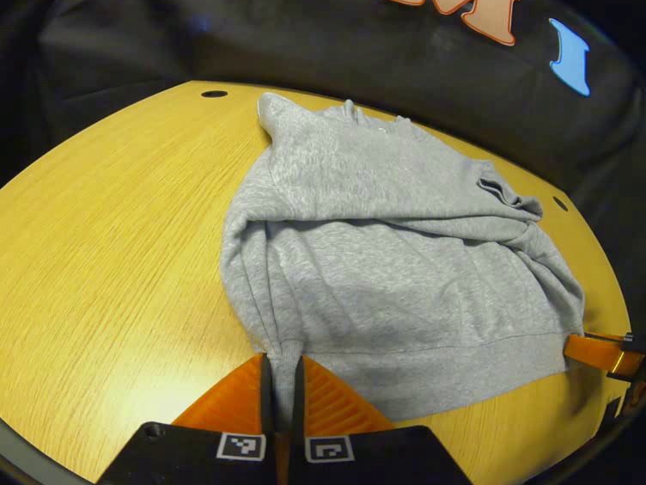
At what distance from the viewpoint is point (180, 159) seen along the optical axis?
256 millimetres

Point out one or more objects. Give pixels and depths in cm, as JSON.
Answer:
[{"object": "yellow wooden table", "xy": [82, 254], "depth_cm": 15.3}, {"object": "grey sweatshirt", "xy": [400, 271], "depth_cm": 20.1}]

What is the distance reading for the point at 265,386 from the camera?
103 millimetres

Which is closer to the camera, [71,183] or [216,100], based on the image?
[71,183]

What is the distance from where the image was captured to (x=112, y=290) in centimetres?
14.3

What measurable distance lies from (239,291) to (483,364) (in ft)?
0.601

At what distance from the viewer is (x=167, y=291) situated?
156mm

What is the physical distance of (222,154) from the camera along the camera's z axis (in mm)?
276

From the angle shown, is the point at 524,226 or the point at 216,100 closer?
the point at 524,226

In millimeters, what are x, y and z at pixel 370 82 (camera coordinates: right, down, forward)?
(107, -364, 462)

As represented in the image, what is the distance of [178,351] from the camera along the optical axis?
5.18 inches

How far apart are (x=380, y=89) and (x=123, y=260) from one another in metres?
0.551

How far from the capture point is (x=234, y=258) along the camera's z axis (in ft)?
0.559

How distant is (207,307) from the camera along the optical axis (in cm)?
15.6

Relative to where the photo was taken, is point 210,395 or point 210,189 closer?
point 210,395

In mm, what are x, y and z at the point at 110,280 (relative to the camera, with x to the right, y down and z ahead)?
(-146, 30, 147)

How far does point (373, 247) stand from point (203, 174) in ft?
0.584

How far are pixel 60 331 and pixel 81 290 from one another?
39mm
